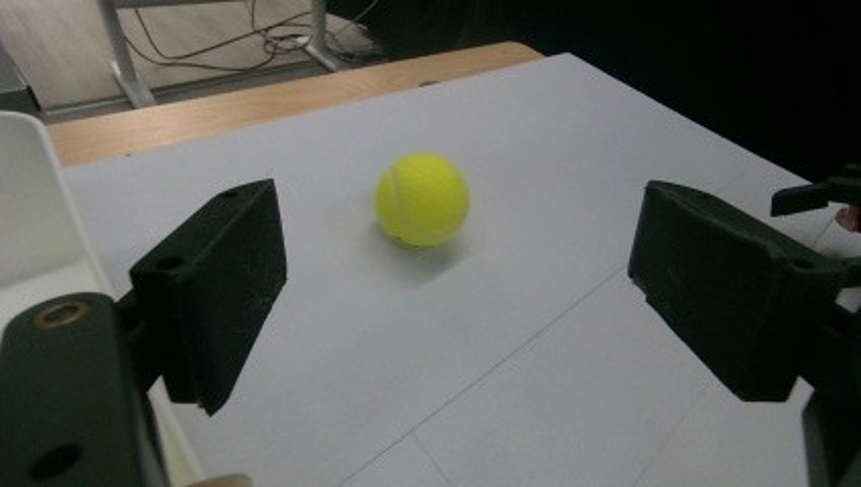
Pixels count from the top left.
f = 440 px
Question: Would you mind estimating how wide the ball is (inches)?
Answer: 2.5 inches

